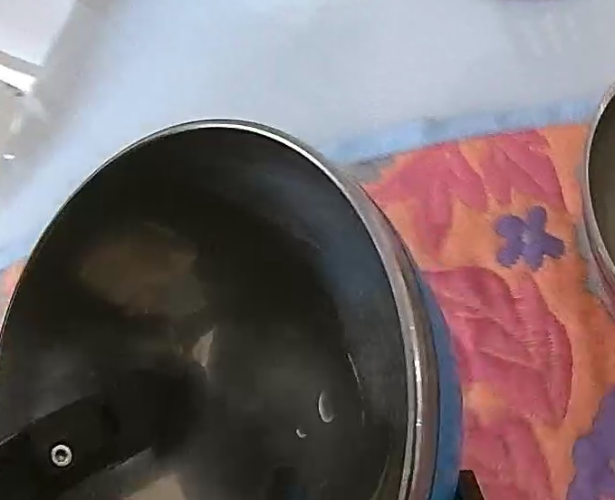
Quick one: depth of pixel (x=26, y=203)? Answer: Approximately 46.5 cm
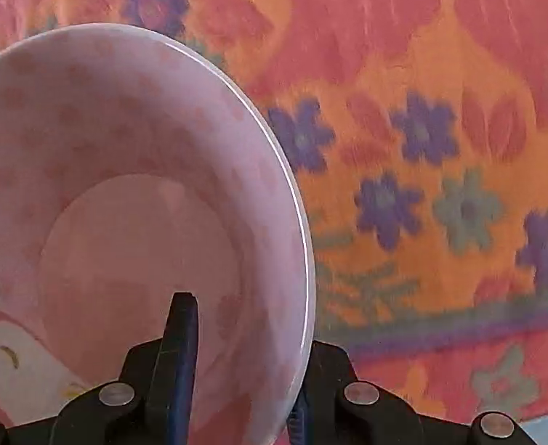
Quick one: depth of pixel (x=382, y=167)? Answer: Approximately 16.0 cm
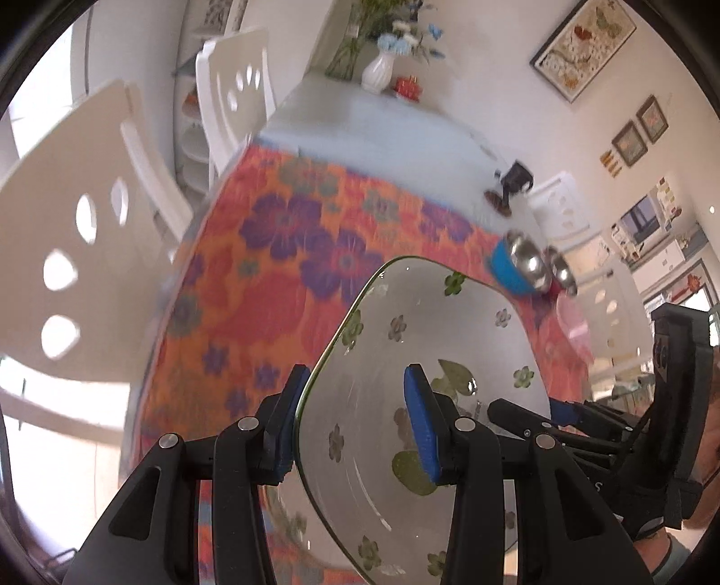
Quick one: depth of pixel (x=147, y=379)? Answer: Approximately 18.0 cm
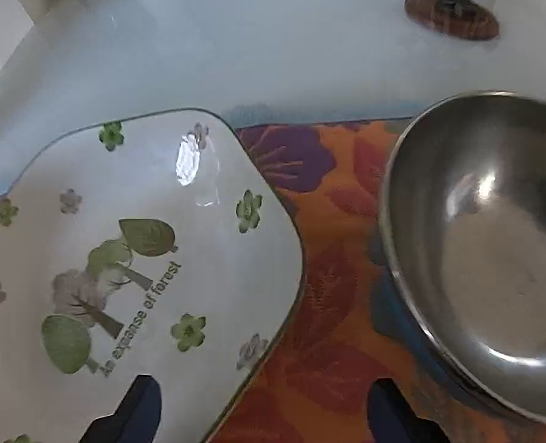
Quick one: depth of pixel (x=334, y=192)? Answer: Approximately 16.4 cm
